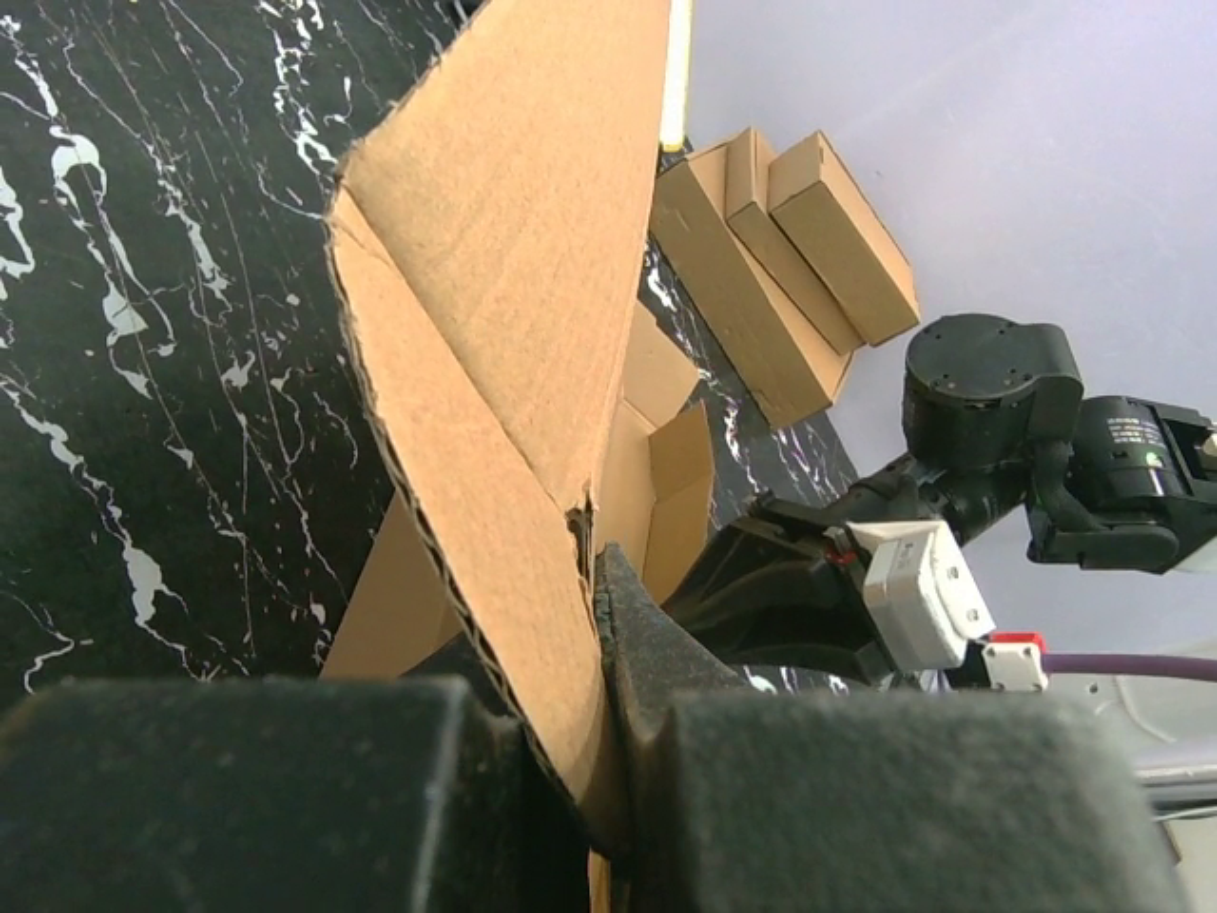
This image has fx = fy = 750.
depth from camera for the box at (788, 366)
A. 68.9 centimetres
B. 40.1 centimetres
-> A.
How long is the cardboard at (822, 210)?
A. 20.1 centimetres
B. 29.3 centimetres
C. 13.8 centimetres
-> A.
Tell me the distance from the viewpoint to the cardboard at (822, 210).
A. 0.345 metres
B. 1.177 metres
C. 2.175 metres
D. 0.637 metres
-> D.
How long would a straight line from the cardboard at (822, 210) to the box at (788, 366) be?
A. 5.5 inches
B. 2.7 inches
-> A.
